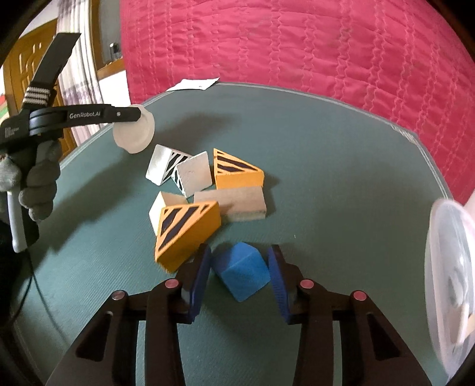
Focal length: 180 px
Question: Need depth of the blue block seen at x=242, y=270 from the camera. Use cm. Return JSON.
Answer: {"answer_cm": 11.0}

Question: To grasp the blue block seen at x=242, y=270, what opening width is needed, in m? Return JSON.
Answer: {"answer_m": 0.030}

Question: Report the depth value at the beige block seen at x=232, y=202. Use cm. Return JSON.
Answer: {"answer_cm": 14.9}

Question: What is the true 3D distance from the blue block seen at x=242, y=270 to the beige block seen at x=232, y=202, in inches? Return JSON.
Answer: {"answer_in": 2.3}

